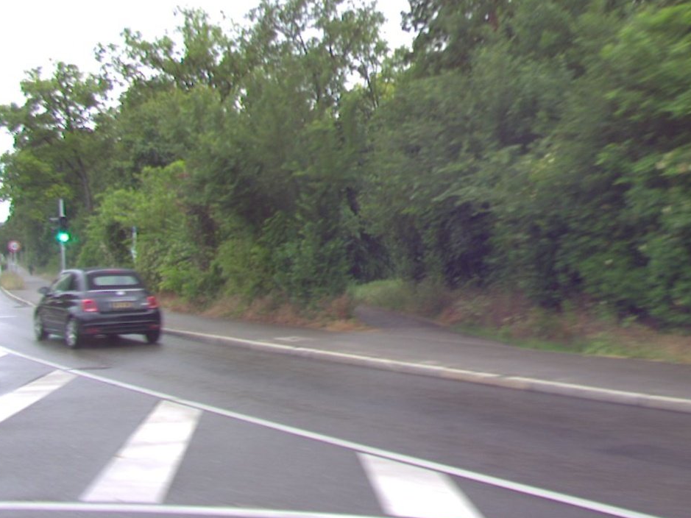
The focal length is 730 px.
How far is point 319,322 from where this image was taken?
1718 cm

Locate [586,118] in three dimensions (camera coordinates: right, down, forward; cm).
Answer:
(436, -247, 1278)

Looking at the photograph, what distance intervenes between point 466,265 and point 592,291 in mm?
8608

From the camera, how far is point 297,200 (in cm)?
1897

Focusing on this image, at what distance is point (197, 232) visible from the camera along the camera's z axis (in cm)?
2413

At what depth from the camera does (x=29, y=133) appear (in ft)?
234

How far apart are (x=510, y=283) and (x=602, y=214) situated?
309 centimetres

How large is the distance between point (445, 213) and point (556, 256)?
3.52 m

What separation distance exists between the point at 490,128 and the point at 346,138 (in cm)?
341

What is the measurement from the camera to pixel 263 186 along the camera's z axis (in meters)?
19.7

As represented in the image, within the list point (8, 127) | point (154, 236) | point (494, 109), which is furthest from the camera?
point (8, 127)

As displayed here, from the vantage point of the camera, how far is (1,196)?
66.0 meters

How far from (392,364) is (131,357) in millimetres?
5204

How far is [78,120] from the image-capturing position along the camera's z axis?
6924 centimetres

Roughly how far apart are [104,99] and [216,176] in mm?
55283

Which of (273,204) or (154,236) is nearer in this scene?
(273,204)

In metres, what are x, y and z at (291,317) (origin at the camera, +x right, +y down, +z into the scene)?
(-1.24, 1.37, 18.21)

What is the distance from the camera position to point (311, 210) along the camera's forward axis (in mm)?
17382

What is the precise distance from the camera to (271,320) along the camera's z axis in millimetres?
19022

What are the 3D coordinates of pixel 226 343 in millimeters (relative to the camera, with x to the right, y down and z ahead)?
(-2225, 1577, 14712)

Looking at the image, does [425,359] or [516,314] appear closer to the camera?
[425,359]

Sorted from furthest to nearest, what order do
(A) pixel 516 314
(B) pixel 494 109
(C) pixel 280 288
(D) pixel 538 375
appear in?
1. (C) pixel 280 288
2. (B) pixel 494 109
3. (A) pixel 516 314
4. (D) pixel 538 375
